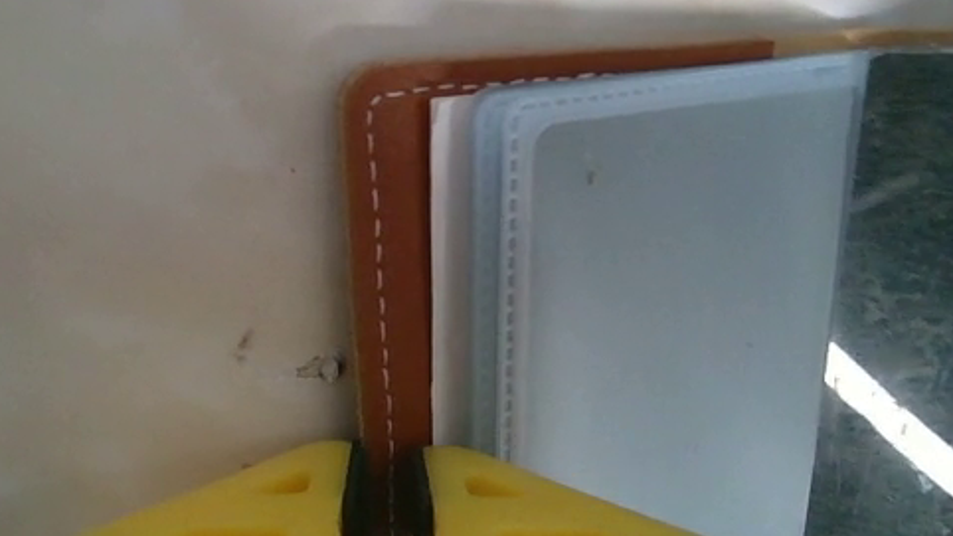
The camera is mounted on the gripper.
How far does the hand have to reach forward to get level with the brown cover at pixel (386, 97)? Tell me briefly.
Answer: Roughly 0.010m ahead of the tips.
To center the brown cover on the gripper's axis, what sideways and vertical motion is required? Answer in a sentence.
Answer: Move 0.001m to the left and 0.045m up to align with the brown cover.
